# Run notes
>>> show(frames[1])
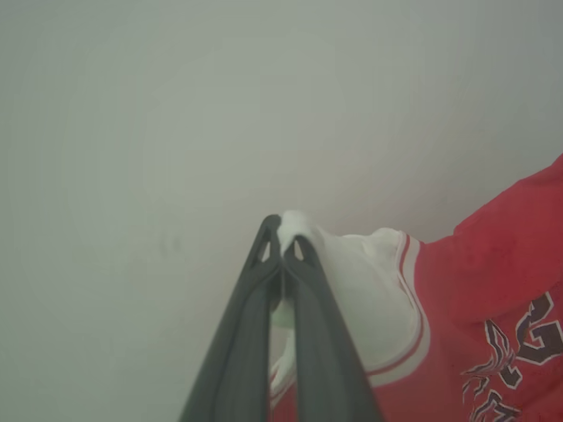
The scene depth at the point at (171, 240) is 299 mm.
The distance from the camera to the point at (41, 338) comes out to 299 mm.
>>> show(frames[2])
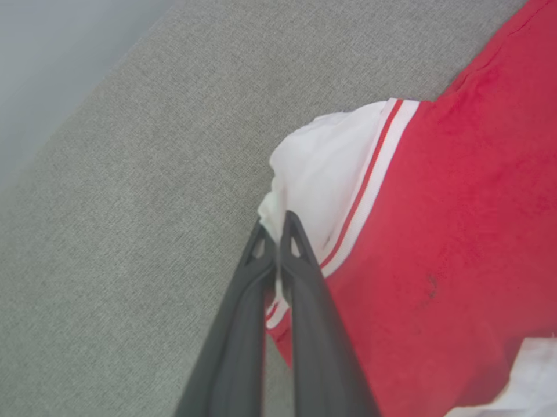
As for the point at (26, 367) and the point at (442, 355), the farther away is the point at (26, 367).
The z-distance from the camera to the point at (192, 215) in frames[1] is 297 mm.
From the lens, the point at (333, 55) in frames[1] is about 281 mm away.
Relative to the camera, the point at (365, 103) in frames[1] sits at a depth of 302 mm.
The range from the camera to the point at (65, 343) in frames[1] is 307 mm.
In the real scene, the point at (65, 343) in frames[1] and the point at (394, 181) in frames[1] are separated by 407 mm, point to point.
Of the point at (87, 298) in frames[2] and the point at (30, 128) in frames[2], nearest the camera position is the point at (87, 298) in frames[2].
